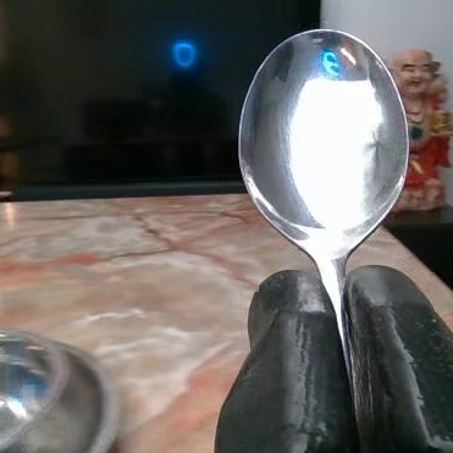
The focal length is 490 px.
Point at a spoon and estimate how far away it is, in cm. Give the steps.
Pixel: (322, 134)
Opposite edges: (238, 143), (394, 205)
Apparent size = √((394 - 238)² + (205 - 143)²) = 168 px
Actual size ≈ 4.1 cm
Distance = focal length × actual size / apparent size = 490 × 4.1 / 168 = 12.0 cm
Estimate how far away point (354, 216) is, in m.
0.11
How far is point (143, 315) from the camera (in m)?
0.45
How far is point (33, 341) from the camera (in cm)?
30.0
